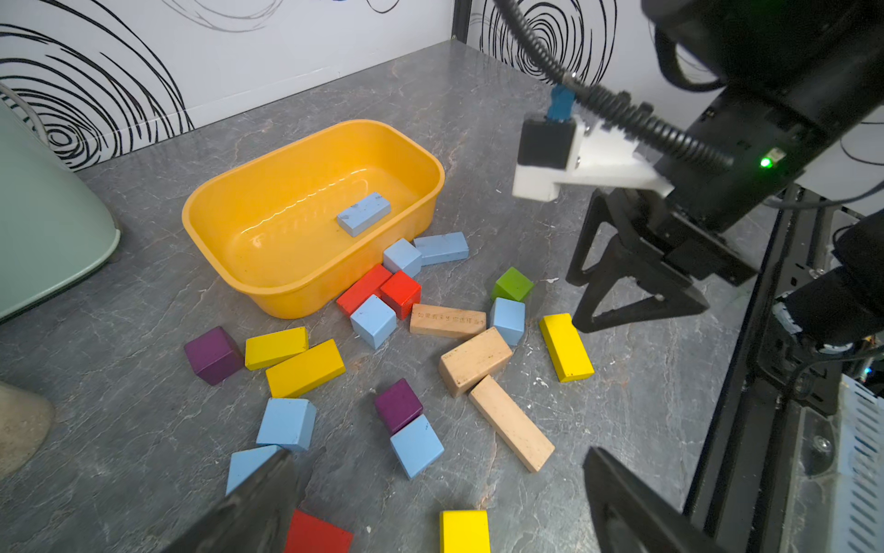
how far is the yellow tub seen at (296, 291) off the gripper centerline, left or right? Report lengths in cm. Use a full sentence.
The left-right offset of the yellow tub seen at (296, 291) with respect to the end effector is 11.8 centimetres left.
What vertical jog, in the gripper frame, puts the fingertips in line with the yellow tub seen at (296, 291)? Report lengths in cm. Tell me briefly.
The gripper should go 3.6 centimetres down.
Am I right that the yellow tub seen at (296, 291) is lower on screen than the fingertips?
No.
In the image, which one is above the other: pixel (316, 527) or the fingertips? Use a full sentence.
The fingertips appear above pixel (316, 527) in the image.
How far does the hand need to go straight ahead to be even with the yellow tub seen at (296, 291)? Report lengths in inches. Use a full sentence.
Depth-wise, along the approach, the yellow tub seen at (296, 291) lies in front of the fingers by 6.4 inches.
